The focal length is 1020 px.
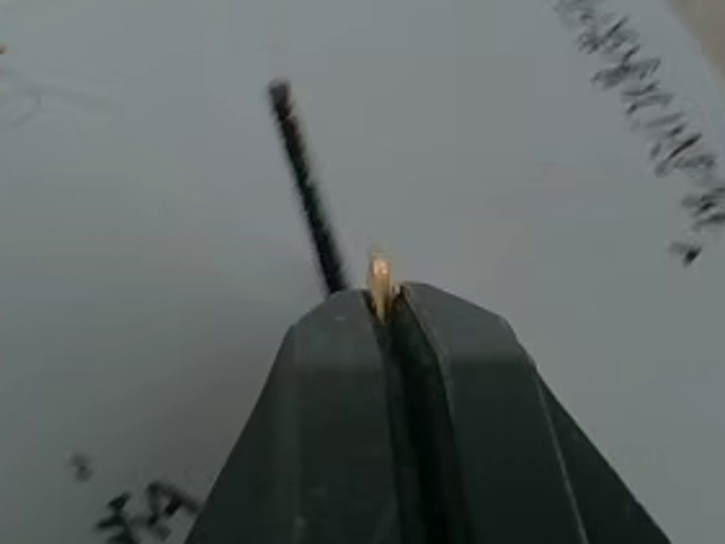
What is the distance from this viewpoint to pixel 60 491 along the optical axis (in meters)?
0.104

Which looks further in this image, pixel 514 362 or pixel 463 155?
pixel 463 155

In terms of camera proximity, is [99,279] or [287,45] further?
[287,45]

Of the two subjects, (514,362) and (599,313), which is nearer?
(514,362)

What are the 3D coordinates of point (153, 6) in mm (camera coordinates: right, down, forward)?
(-31, -40, 150)

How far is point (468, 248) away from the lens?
0.127 m

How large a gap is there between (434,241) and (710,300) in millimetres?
34

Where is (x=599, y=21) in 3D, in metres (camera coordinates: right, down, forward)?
(0.035, -0.037, 0.152)

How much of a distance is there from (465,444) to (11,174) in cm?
8.3

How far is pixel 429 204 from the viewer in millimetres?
130

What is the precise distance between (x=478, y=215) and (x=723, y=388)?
0.035 m

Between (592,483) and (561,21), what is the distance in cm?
9.8

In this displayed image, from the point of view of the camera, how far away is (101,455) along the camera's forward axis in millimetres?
107

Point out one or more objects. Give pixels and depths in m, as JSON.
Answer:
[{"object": "gold coin", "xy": [380, 279], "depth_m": 0.115}]

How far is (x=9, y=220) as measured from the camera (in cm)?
12.5

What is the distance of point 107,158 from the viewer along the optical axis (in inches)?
5.17

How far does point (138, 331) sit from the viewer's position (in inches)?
4.59

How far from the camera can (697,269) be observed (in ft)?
0.423
